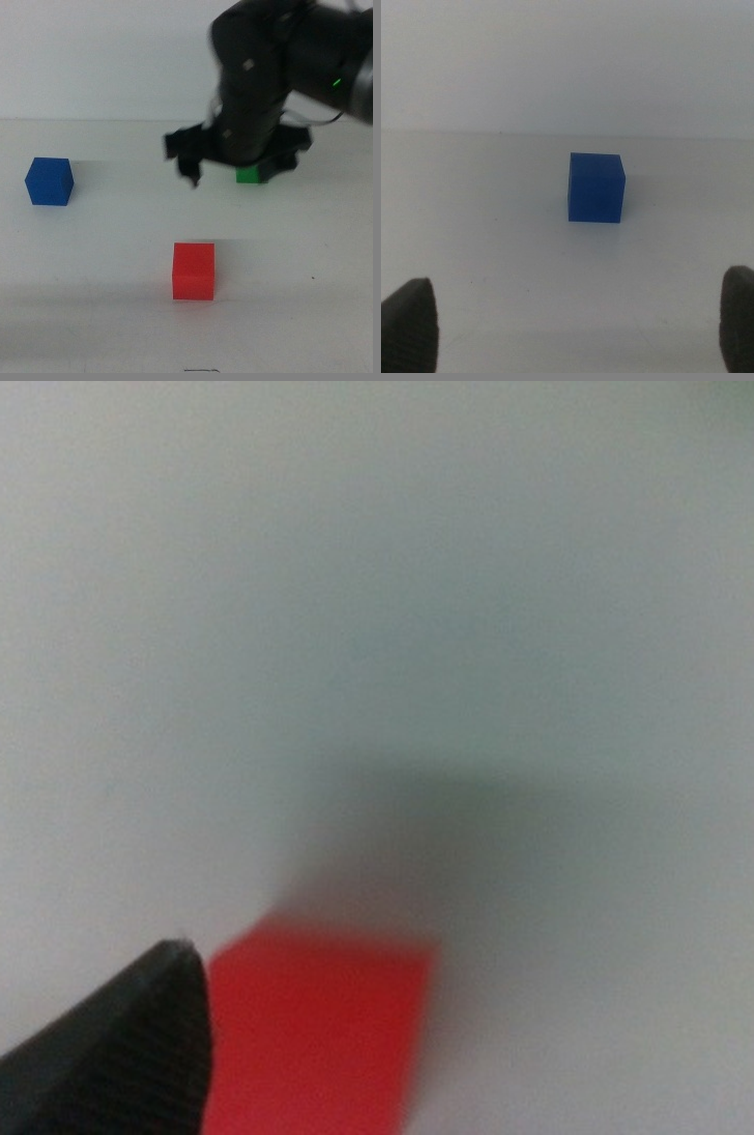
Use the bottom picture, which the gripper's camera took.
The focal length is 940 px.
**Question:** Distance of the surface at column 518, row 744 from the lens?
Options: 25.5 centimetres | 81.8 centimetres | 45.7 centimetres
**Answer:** 25.5 centimetres

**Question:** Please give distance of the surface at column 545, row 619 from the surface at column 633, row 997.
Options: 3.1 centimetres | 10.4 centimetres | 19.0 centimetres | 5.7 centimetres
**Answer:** 10.4 centimetres

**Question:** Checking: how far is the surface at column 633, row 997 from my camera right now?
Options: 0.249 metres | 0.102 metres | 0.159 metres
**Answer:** 0.249 metres

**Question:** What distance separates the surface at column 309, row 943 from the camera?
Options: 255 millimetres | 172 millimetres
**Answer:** 255 millimetres

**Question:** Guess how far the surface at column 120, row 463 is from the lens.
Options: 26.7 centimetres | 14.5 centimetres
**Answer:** 26.7 centimetres

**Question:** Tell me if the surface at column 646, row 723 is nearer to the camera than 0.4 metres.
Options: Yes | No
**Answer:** Yes

